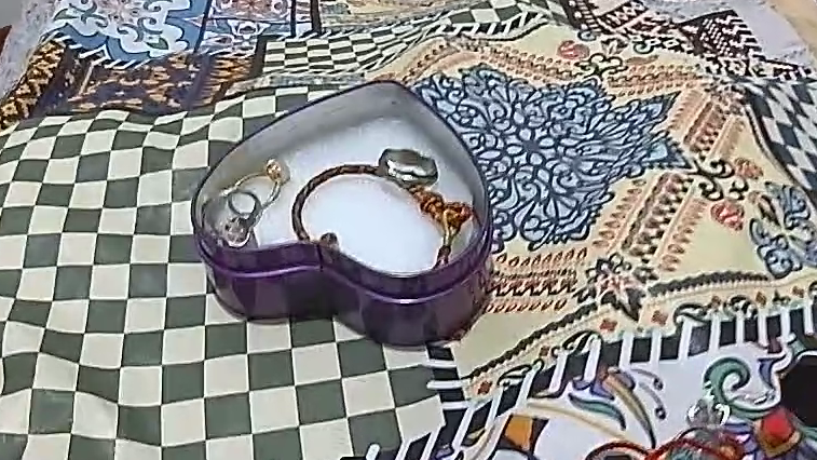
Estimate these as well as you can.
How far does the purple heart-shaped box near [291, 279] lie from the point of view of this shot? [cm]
That's 20.6 cm.
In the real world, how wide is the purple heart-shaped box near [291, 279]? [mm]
95 mm or so.
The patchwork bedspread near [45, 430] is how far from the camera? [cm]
Roughly 16.6 cm from the viewpoint.
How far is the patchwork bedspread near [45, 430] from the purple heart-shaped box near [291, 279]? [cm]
Around 9.3 cm.
